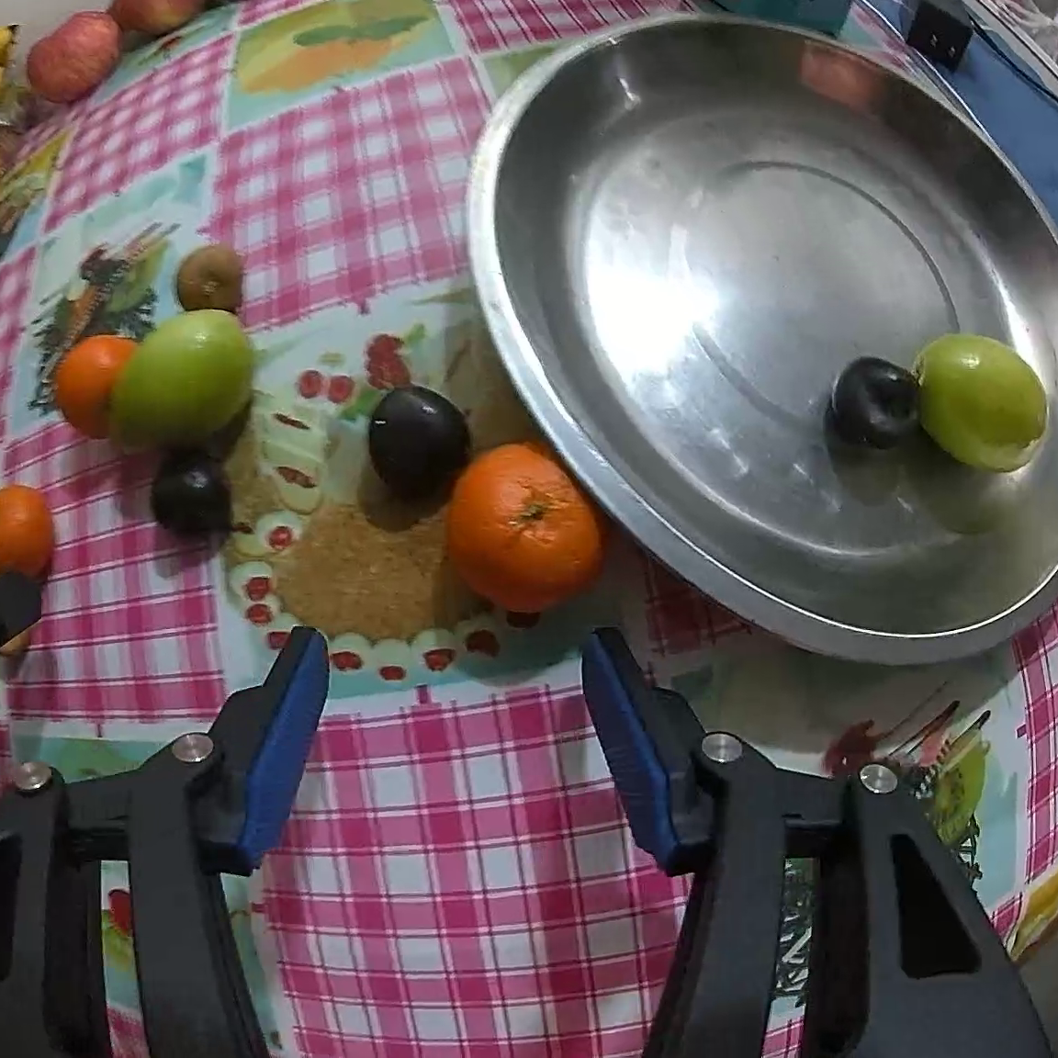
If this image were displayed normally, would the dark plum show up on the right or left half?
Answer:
right
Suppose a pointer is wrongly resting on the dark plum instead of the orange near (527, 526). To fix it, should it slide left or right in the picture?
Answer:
left
